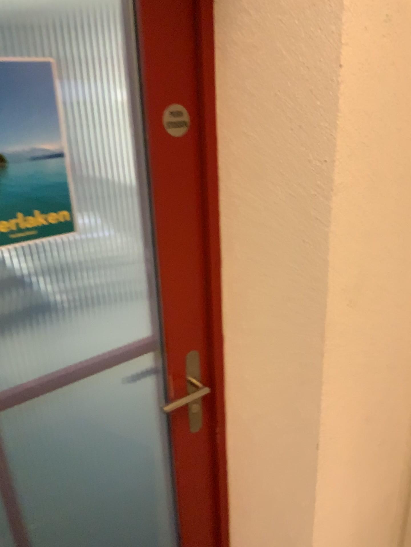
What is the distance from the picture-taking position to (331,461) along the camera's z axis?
974mm

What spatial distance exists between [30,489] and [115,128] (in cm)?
142

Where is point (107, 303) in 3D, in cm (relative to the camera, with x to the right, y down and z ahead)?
(-47, 17, 222)

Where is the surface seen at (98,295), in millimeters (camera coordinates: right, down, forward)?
(-513, 133, 2232)

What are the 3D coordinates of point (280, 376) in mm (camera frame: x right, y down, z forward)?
(158, 227, 963)

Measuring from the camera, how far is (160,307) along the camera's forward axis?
101 centimetres

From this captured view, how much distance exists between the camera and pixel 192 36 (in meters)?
0.87

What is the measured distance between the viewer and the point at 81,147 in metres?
1.95

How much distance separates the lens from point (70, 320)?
2.32 metres

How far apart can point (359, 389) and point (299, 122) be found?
1.85ft

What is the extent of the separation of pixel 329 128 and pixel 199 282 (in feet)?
1.56

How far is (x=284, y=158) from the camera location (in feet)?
2.61

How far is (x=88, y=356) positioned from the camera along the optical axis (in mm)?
2332

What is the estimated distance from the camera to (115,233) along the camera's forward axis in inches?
81.3

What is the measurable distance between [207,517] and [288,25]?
1.21 meters

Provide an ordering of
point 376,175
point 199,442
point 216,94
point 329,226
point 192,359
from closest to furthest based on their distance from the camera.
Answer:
1. point 329,226
2. point 376,175
3. point 216,94
4. point 192,359
5. point 199,442

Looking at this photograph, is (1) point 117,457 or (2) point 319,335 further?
(1) point 117,457

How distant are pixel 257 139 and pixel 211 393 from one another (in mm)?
640

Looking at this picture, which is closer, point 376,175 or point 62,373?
point 376,175

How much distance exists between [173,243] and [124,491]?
2.04ft

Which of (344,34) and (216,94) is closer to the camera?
(344,34)

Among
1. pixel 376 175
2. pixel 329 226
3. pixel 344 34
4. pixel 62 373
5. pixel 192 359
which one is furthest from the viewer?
pixel 192 359

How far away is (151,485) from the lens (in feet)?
3.78
